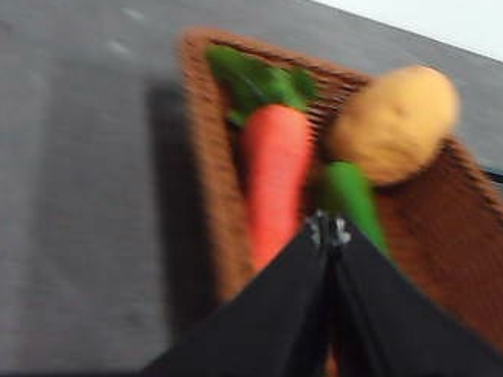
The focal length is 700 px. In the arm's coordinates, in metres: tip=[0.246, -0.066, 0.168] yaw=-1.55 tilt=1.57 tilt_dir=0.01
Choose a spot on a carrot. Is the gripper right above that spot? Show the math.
Carrot: at (277, 183)
Spot straight below the gripper: below the picture
Offset right in the picture ~ 0.017 m
Offset up in the picture ~ 0.208 m
Picture right, in the arm's axes = (cos(yaw), sin(yaw)) = (cos(-1.55), sin(-1.55)) = (0.021, -1.000)
Picture up, in the arm's axes = (-sin(yaw), cos(yaw)) = (1.000, 0.021)
Move = offset right * picture right + offset up * picture up = 0.017 * (0.021, -1.000) + 0.208 * (1.000, 0.021) = (0.208, -0.013) m
Target = tip + move = (0.246, -0.066) + (0.208, -0.013) = (0.454, -0.079) m
Length of the move = sqrt(0.208**2 + (-0.013)**2) = 0.208 m
Lined up (within 0.02 m)? 0.208 >= 0.02, so no
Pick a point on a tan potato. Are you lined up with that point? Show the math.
Tan potato: at (396, 124)
Spot straight below the gripper: below the picture
Offset right in the picture ~ 0.080 m
Offset up in the picture ~ 0.286 m
Picture right, in the arm's axes = (cos(yaw), sin(yaw)) = (cos(-1.55), sin(-1.55)) = (0.021, -1.000)
Picture up, in the arm's axes = (-sin(yaw), cos(yaw)) = (1.000, 0.021)
Move = offset right * picture right + offset up * picture up = 0.080 * (0.021, -1.000) + 0.286 * (1.000, 0.021) = (0.288, -0.074) m
Target = tip + move = (0.246, -0.066) + (0.288, -0.074) = (0.534, -0.140) m
Length of the move = sqrt(0.288**2 + (-0.074)**2) = 0.297 m
Lined up (within 0.02 m)? 0.297 >= 0.02, so no
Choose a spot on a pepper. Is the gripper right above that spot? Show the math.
Pepper: at (353, 202)
Spot straight below the gripper: below the picture
Offset right in the picture ~ 0.061 m
Offset up in the picture ~ 0.220 m
Picture right, in the arm's axes = (cos(yaw), sin(yaw)) = (cos(-1.55), sin(-1.55)) = (0.021, -1.000)
Picture up, in the arm's axes = (-sin(yaw), cos(yaw)) = (1.000, 0.021)
Move = offset right * picture right + offset up * picture up = 0.061 * (0.021, -1.000) + 0.220 * (1.000, 0.021) = (0.221, -0.056) m
Target = tip + move = (0.246, -0.066) + (0.221, -0.056) = (0.467, -0.122) m
Length of the move = sqrt(0.221**2 + (-0.056)**2) = 0.228 m
Lined up (within 0.02 m)? 0.228 >= 0.02, so no
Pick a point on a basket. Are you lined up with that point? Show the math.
Basket: at (474, 266)
Spot straight below the gripper: below the picture
Offset right in the picture ~ 0.141 m
Offset up in the picture ~ 0.222 m
Picture right, in the arm's axes = (cos(yaw), sin(yaw)) = (cos(-1.55), sin(-1.55)) = (0.021, -1.000)
Picture up, in the arm's axes = (-sin(yaw), cos(yaw)) = (1.000, 0.021)
Move = offset right * picture right + offset up * picture up = 0.141 * (0.021, -1.000) + 0.222 * (1.000, 0.021) = (0.225, -0.136) m
Target = tip + move = (0.246, -0.066) + (0.225, -0.136) = (0.471, -0.202) m
Length of the move = sqrt(0.225**2 + (-0.136)**2) = 0.263 m
Lined up (within 0.02 m)? 0.263 >= 0.02, so no
